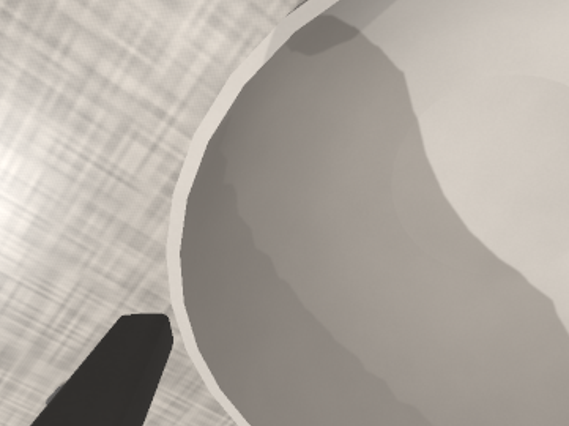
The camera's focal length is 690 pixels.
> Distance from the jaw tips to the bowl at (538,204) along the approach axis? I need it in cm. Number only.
10.1
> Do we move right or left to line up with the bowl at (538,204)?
right
